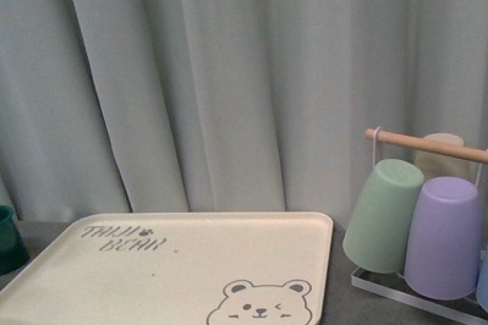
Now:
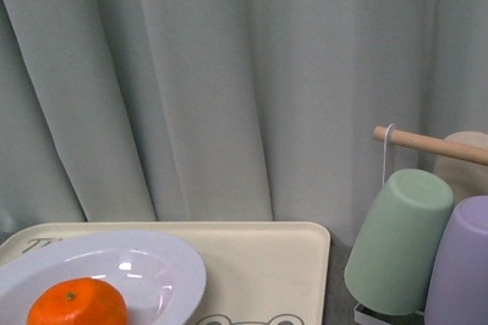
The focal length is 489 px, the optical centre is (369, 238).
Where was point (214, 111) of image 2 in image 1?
[239, 119]
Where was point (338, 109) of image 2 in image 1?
[338, 117]
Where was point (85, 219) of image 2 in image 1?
[130, 210]
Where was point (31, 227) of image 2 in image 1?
[86, 217]
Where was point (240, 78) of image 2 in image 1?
[260, 93]
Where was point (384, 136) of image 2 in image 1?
[373, 136]
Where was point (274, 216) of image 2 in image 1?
[287, 207]
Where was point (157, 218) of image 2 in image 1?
[190, 209]
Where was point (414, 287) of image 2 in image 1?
[395, 249]
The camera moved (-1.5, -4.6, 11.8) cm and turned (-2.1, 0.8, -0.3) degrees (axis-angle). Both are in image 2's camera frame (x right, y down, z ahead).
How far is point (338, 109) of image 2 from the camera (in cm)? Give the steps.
Same point in image 1: (338, 117)
Lens distortion: small
Corrected for the turn = (338, 117) rotated by (2.1, -0.8, 0.3) degrees = (331, 97)
Parallax in y = 97 - 109 = -12 px
Pixels from centre = 97 - 238 = -141 px
Depth = (focal length · move down - pixels from centre · move ahead) / parallax = (489 · (-4.6) - (-141) · 11.8) / (-12) = (-2249.4 - (-1663.8)) / (-12) = -585.6 / (-12) = 48.8 cm
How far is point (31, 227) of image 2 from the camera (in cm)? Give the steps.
Same point in image 1: (86, 217)
Lens distortion: too large to triangulate
Depth by eye ≈ 59.0 cm
